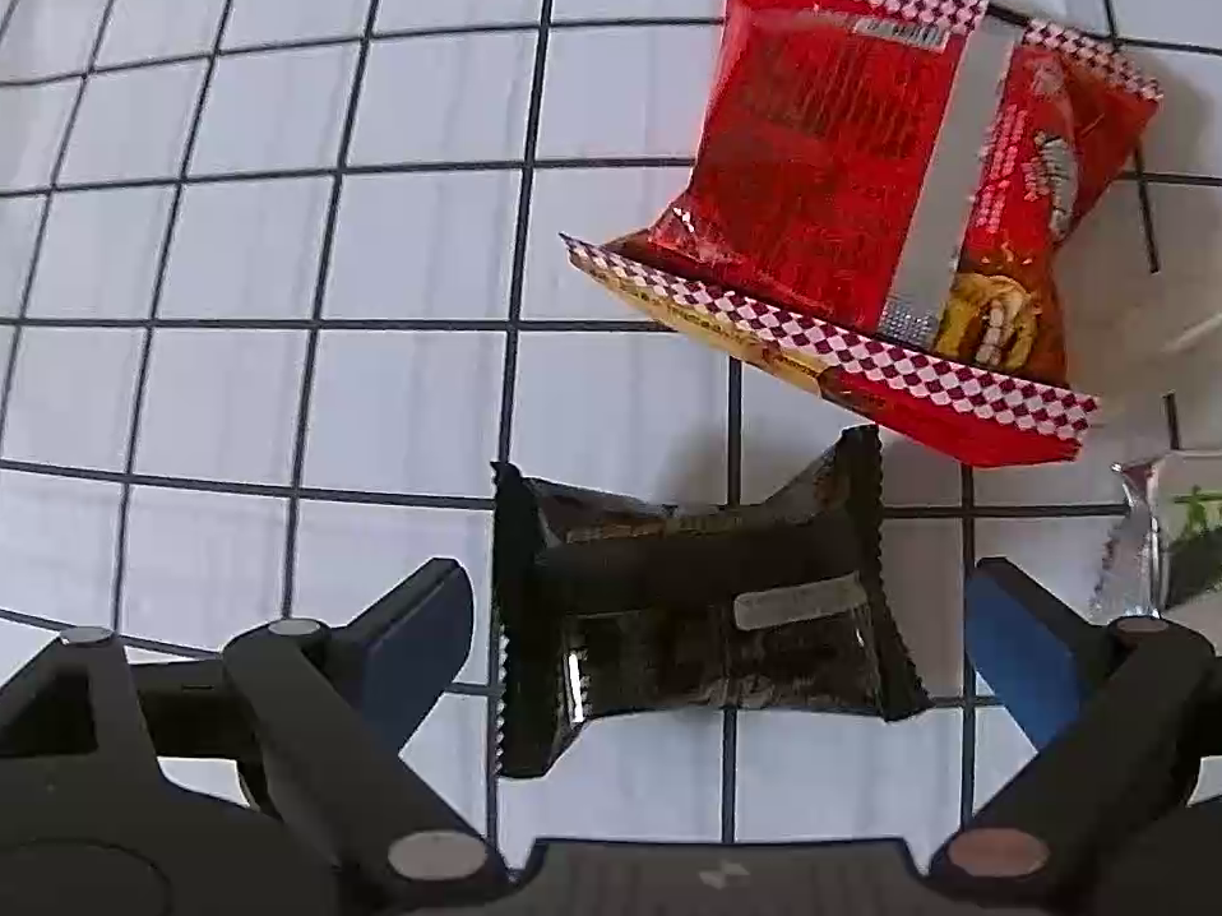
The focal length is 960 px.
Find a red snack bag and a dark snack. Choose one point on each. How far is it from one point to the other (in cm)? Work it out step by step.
Red snack bag: pixel (903, 149), depth ≈ 17.6 cm
Dark snack: pixel (626, 604), depth ≈ 15.6 cm
Gap in the image plane ≈ 9.5 cm
Depth gap = 17.6 − 15.6 = 2.0 cm
Total distance = √(gap in the image plane² + depth gap²) = √(9.5² + 2.0²) = 9.7 cm
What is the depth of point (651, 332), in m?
0.20
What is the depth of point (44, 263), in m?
0.21
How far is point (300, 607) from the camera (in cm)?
18.6
